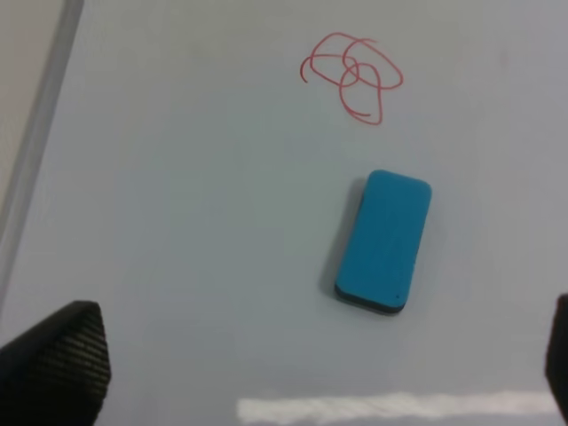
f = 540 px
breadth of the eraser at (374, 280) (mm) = 49
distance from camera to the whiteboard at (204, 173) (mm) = 435
